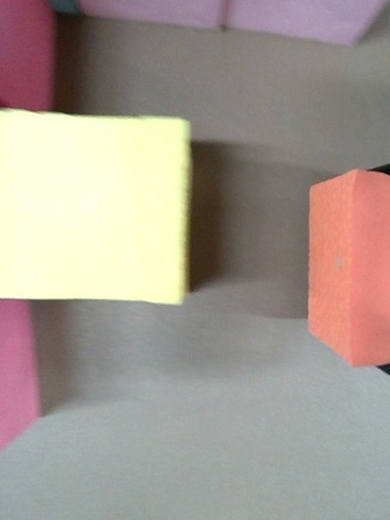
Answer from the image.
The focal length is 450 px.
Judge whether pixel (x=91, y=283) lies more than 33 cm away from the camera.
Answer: No
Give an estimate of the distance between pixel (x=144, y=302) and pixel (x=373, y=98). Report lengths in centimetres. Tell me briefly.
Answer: Looks like 14.3 cm.
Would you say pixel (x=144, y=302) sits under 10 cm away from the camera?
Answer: No
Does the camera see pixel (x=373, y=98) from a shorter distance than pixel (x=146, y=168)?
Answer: No
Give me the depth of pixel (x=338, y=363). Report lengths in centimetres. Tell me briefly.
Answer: It's 20.1 cm away.
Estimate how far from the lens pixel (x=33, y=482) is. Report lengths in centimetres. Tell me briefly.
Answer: Roughly 19.9 cm from the viewpoint.
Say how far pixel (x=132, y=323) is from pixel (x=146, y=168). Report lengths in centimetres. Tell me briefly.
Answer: That's roughly 8.2 cm.
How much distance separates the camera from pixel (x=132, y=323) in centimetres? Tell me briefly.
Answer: Maybe 20.1 cm.
